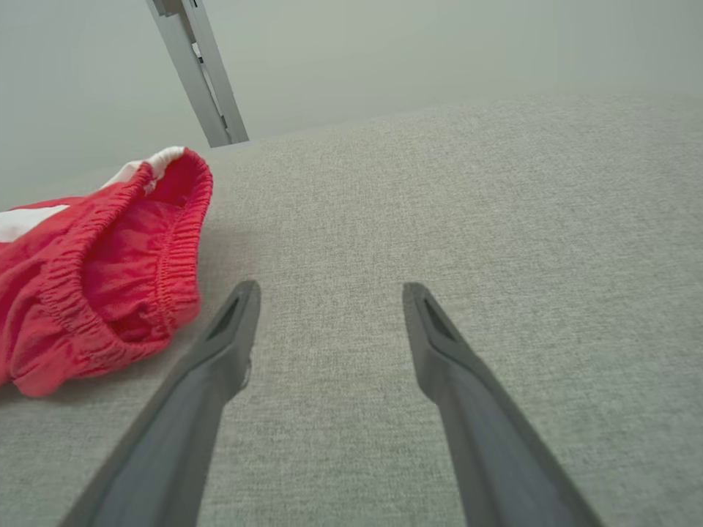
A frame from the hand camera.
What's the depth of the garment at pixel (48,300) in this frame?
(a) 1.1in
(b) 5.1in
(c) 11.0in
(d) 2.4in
(b) 5.1in
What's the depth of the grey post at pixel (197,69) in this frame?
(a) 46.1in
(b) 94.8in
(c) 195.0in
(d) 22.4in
(d) 22.4in
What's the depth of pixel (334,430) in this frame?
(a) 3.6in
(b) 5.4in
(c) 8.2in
(b) 5.4in
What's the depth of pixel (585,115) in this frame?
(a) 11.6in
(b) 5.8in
(a) 11.6in
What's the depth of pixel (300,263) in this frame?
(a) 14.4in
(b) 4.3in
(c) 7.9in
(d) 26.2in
(c) 7.9in
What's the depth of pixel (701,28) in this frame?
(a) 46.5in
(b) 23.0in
(b) 23.0in
